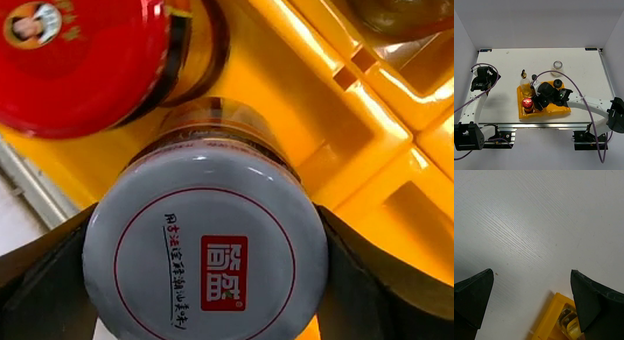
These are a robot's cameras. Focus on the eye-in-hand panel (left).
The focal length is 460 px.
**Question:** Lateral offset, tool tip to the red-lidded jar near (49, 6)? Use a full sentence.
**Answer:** The side-to-side move that centers the gripper on the red-lidded jar near (49, 6) is 40 mm to the left.

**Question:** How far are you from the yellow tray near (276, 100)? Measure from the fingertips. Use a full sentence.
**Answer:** The distance separating the yellow tray near (276, 100) from the fingertips is 112 mm.

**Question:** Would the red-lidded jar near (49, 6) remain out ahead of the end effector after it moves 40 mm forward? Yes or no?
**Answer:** No.

